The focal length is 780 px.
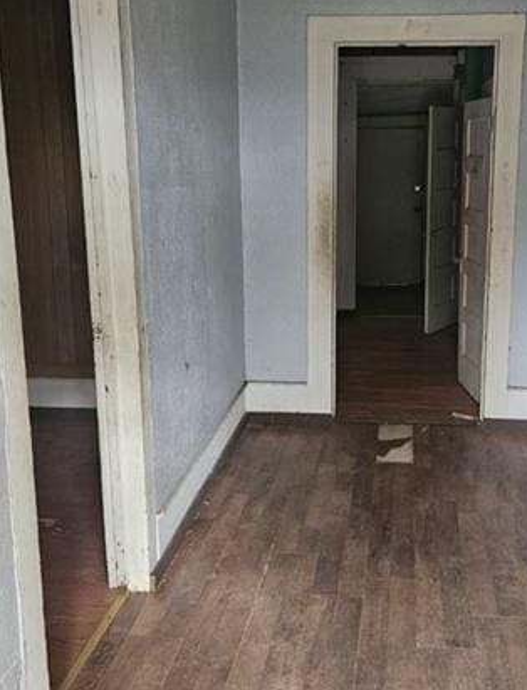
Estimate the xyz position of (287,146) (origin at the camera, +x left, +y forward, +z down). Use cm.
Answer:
(-13, 411, -105)

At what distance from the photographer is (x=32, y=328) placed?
445 centimetres

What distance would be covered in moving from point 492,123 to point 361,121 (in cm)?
463

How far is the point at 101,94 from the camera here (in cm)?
243

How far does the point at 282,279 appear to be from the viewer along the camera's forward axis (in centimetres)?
428

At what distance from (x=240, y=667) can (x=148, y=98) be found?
1.85 meters

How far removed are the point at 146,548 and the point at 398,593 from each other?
2.86 ft

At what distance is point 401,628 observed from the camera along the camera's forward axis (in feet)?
8.06

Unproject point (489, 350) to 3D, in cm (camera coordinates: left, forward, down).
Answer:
(-123, 416, 3)

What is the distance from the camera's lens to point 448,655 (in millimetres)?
2316

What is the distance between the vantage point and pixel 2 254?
5.56 feet

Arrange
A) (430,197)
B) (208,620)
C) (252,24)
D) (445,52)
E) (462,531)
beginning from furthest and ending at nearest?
1. (445,52)
2. (430,197)
3. (252,24)
4. (462,531)
5. (208,620)

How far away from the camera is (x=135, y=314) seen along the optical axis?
2.59 m

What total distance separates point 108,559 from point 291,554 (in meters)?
0.66

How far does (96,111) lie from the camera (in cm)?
244

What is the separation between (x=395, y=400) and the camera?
4659mm

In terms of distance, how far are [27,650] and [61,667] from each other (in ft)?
1.77

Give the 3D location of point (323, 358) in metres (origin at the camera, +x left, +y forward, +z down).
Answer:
(-0.34, 4.31, 0.07)

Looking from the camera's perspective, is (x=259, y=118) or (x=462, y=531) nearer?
(x=462, y=531)

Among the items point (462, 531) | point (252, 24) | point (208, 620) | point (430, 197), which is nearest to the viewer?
point (208, 620)

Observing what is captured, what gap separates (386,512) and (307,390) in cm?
122

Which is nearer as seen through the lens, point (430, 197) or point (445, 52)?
point (430, 197)

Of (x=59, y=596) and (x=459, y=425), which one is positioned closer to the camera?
(x=59, y=596)
